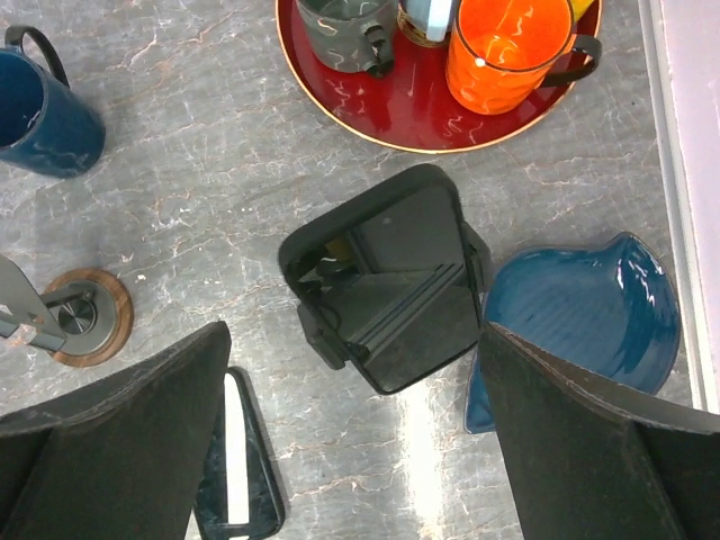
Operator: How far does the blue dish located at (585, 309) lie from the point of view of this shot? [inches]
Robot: 14.5 inches
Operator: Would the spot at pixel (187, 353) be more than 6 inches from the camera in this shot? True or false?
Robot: False
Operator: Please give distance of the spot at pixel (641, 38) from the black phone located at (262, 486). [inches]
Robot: 21.6 inches
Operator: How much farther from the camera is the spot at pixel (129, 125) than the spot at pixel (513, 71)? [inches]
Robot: 4.1 inches
